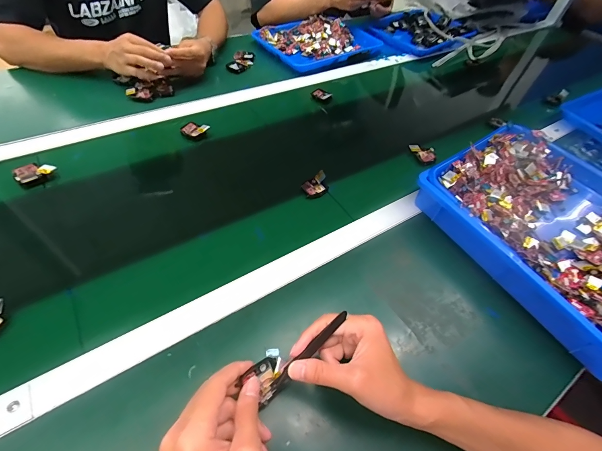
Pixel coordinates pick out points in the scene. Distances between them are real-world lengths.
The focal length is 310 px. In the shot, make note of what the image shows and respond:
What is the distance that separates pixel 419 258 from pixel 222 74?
2.196ft

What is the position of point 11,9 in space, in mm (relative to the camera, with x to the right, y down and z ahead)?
(-633, -474, 676)

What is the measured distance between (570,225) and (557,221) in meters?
0.02

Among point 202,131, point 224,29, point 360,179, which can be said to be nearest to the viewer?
point 202,131

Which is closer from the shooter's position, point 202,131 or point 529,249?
point 529,249

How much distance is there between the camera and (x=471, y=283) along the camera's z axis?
477 millimetres

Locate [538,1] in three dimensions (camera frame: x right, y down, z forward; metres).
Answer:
(0.936, -0.886, 1.217)

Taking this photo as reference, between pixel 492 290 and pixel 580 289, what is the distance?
0.329 ft

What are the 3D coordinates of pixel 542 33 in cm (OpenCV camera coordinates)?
(103.8, -82.7, 132.5)

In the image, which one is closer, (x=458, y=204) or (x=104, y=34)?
(x=458, y=204)

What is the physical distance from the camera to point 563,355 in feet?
1.37

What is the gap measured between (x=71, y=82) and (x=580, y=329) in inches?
41.18

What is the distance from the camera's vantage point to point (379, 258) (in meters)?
0.46

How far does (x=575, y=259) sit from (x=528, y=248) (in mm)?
58

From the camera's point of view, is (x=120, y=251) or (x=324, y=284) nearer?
(x=324, y=284)

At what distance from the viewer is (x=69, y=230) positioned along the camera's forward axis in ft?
2.72

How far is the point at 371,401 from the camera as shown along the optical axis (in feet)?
0.94

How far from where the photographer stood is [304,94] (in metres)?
0.73

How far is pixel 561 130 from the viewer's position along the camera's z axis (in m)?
0.77

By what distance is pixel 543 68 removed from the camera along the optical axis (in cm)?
150.6

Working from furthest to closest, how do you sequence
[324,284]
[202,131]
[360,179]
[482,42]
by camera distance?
[482,42] > [360,179] > [202,131] > [324,284]

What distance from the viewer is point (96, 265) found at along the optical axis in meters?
0.89

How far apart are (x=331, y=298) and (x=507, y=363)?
0.24 meters
